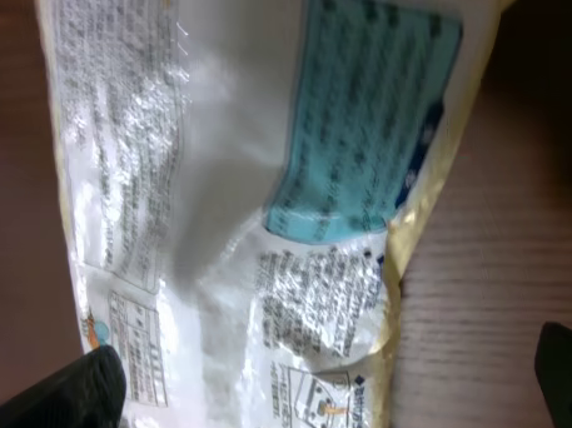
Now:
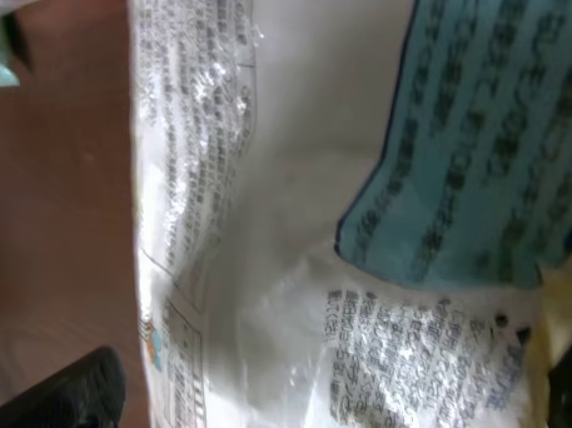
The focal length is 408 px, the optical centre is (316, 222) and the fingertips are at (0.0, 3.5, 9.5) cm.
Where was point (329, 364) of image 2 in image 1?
[260, 309]
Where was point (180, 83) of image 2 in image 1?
[112, 116]
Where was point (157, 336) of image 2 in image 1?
[101, 327]
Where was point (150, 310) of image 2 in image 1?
[89, 308]
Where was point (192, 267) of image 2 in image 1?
[136, 260]
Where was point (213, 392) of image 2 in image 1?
[171, 353]
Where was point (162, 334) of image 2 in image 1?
[109, 323]
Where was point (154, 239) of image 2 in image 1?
[89, 246]
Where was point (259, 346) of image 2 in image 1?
[209, 306]
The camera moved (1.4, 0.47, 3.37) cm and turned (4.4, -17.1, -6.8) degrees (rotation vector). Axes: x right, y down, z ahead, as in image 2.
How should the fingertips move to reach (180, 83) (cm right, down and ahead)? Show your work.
Same point in image 1: (112, 116)
Lens distortion: small
Without the rotation = (112, 116) rotated by (-4.4, 17.1, 6.8) degrees = (260, 143)
Disparity in x = 260 - 180 = 80 px
Pixels from centre = 260 - 316 = -56 px
Depth = (focal length * move right - pixels from centre * move ahead) / disparity = (408 * 1.4 - (-56) * 3.37) / 80 = (571.2 - (-188.72)) / 80 = 759.92 / 80 = 9.5 cm
Right of the camera = (x - centre x) * depth / focal length = (180 - 316) * 9.5 / 408 = -3.2 cm
Down from the camera = (y - centre y) * depth / focal length = (83 - 222) * 9.5 / 408 = -3.2 cm
Offset = (right, down, depth) - fingertips = (-3.2, -3.2, 9.5) - (0.0, 3.5, 9.5) = (-3.2, -6.7, 0.0) cm
Between the fingers? no
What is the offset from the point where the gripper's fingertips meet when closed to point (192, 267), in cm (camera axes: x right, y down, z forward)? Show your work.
Same point in image 1: (136, 260)
Lens distortion: small
Without the rotation = (136, 260) rotated by (-4.4, 17.1, 6.8) degrees = (262, 274)
Disparity in x = 262 - 192 = 70 px
Pixels from centre = 262 - 316 = -54 px
Depth = (focal length * move right - pixels from centre * move ahead) / disparity = (408 * 1.4 - (-54) * 3.37) / 70 = (571.2 - (-181.98)) / 70 = 753.18 / 70 = 10.8 cm
Right of the camera = (x - centre x) * depth / focal length = (192 - 316) * 10.8 / 408 = -3.3 cm
Down from the camera = (y - centre y) * depth / focal length = (267 - 222) * 10.8 / 408 = 1.2 cm
Offset = (right, down, depth) - fingertips = (-3.3, 1.2, 10.8) - (0.0, 3.5, 9.5) = (-3.3, -2.3, 1.3) cm
Between the fingers? no
